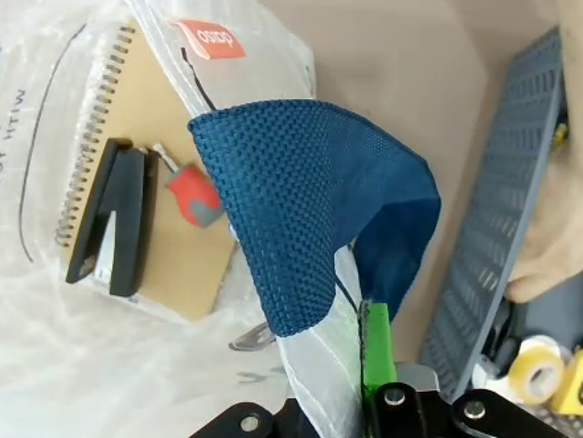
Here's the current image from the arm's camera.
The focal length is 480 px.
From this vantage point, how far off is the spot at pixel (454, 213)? The image puts the spot at pixel (454, 213) at a depth of 14.9 inches.
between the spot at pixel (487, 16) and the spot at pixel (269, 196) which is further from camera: Ranking the spot at pixel (487, 16) and the spot at pixel (269, 196) by depth, the farther comes out as the spot at pixel (487, 16).
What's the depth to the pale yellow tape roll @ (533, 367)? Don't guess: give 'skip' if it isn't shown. The camera is separated from the pale yellow tape roll @ (533, 367) by 13.1 inches.
